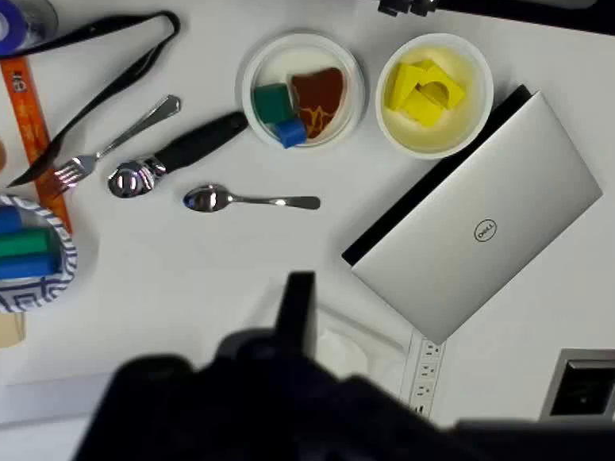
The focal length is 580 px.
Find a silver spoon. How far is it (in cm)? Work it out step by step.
Pixel: (251, 200)
Edges: (184, 198), (317, 198)
Span in the image = 317 − 184 = 133 px
Physical span ≈ 17.3 cm
Distance = focal length × physical span ÷ span in the image = 580 × 17.3 ÷ 133 = 75.4 cm
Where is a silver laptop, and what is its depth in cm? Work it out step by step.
Pixel: (478, 219)
Edges: (388, 303), (567, 134)
Span in the image = √((567 − 388)² + (303 − 134)²) = 246 px
Physical span ≈ 34.0 cm
Distance = focal length × physical span ÷ span in the image = 580 × 34.0 ÷ 246 = 80.2 cm
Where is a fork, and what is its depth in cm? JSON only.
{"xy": [128, 133], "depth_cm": 68.9}
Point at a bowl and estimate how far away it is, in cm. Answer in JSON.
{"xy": [0, 299], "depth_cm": 70.1}
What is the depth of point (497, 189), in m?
0.802
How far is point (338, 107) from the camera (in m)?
0.736
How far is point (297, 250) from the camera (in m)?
0.819
